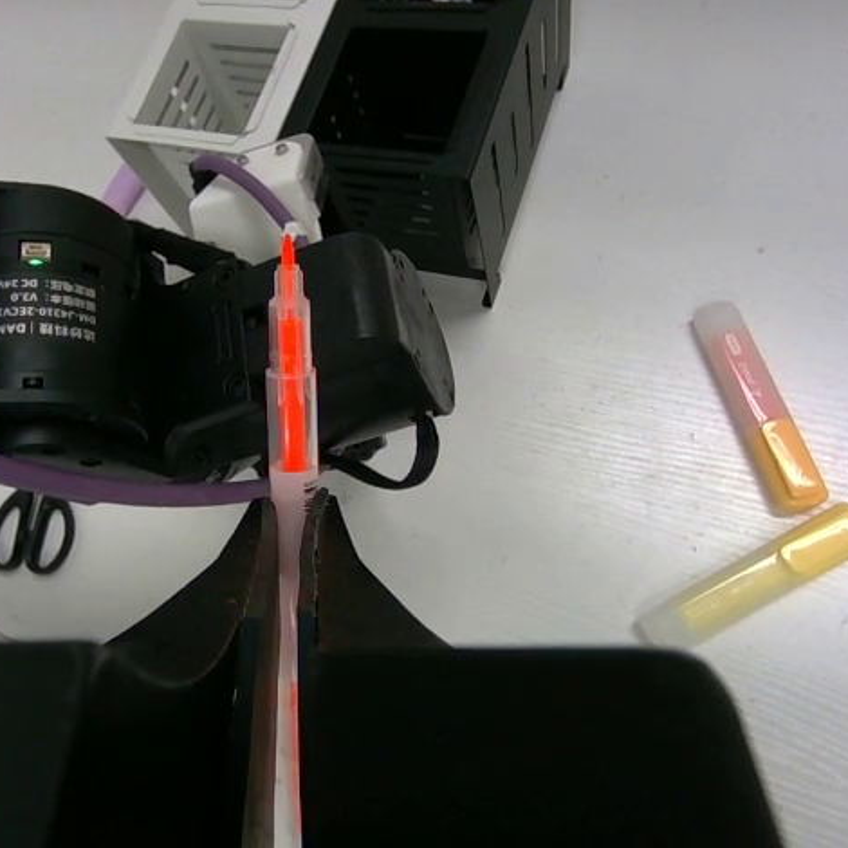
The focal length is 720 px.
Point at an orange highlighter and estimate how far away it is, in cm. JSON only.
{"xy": [796, 488], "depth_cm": 35.0}
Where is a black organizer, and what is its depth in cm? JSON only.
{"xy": [423, 100], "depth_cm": 41.0}
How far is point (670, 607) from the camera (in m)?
0.359
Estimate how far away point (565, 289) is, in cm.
43.3
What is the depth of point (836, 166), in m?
0.410
